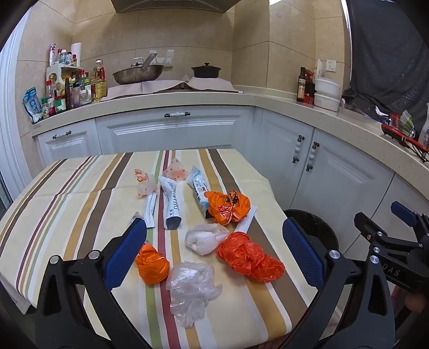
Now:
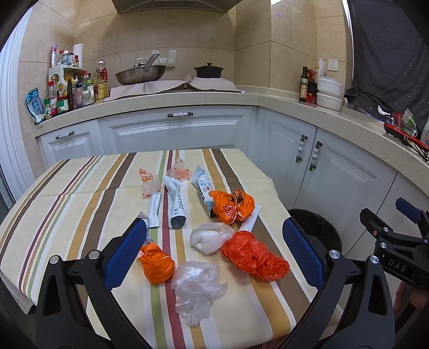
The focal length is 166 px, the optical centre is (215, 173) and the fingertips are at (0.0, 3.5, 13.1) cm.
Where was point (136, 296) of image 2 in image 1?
[132, 296]
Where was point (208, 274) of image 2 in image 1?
[203, 275]
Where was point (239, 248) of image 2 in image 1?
[234, 249]
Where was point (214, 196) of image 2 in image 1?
[209, 197]
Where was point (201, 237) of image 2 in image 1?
[196, 238]
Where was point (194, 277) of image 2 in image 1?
[188, 278]
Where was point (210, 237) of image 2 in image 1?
[205, 238]
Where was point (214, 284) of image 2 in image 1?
[209, 286]
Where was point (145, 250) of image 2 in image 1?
[141, 250]
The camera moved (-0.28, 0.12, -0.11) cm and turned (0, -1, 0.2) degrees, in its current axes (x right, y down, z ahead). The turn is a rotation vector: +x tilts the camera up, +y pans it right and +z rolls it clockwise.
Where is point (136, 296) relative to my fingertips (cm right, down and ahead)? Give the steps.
Same point in image 1: (132, 296)
Lens distortion: too large to triangulate
Depth by eye ≈ 14.6 cm
Right of the camera ≈ -9.8 cm
Down from the camera ≈ 15.3 cm
From the fingertips = (right, down, depth) − fingertips = (-9.8, 15.3, 14.6) − (0.0, 3.5, 13.1) = (-9.8, 11.8, 1.5) cm
Would closing now pinch that exact spot? no
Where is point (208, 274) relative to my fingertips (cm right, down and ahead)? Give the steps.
Same point in image 1: (203, 275)
Lens distortion: too large to triangulate
Depth by eye ≈ 16.3 cm
Right of the camera ≈ -0.8 cm
Down from the camera ≈ 11.5 cm
From the fingertips = (right, down, depth) − fingertips = (-0.8, 11.5, 16.3) − (0.0, 3.5, 13.1) = (-0.8, 8.0, 3.2) cm
Would closing now pinch that exact spot? no
